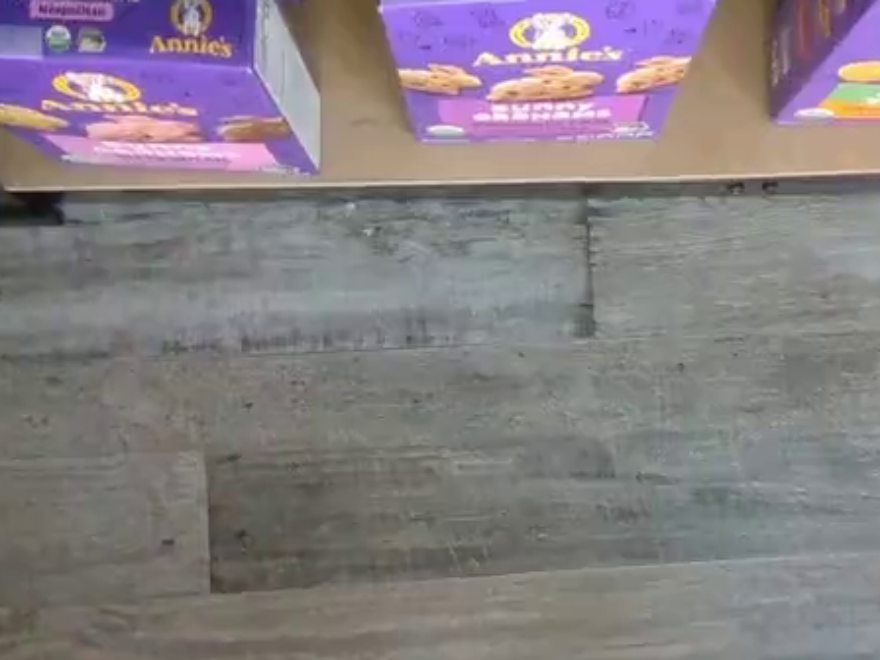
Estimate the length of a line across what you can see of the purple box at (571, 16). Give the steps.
True span ≈ 13.6 cm
Endpoints: (385, 20), (709, 14)
Span in pixels = √((709 − 385)² + (20 − 14)²) = 324 px
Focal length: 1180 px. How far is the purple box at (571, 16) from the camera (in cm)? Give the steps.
Depth = focal length × true span ÷ span in pixels = 1180 × 13.6 ÷ 324 = 49.5 cm
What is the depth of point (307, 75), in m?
0.62
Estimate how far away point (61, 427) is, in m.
0.72
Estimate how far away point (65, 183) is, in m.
0.66
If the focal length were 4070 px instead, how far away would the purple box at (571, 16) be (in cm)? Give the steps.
Depth = focal length × true span ÷ span in pixels = 4070 × 13.6 ÷ 324 = 170.8 cm
